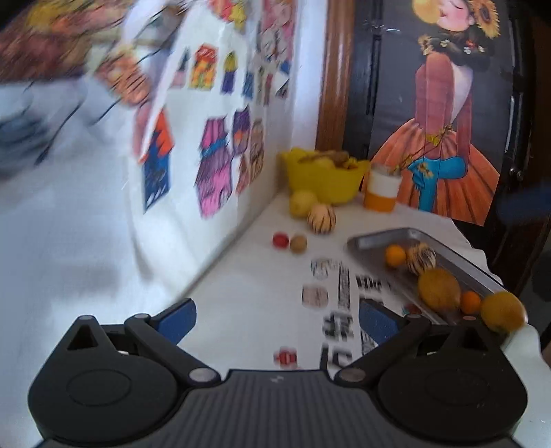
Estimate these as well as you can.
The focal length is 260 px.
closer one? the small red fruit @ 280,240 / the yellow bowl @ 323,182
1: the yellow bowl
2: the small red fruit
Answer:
2
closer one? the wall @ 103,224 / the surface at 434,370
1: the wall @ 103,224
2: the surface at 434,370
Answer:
2
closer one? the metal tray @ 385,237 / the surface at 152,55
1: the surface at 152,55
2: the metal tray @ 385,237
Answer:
1
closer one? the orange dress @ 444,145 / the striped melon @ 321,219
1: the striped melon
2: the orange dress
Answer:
1
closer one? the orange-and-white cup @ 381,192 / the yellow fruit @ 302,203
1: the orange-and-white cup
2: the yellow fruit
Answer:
2
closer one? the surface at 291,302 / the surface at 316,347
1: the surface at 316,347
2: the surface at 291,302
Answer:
1
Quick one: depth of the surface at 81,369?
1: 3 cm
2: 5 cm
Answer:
2
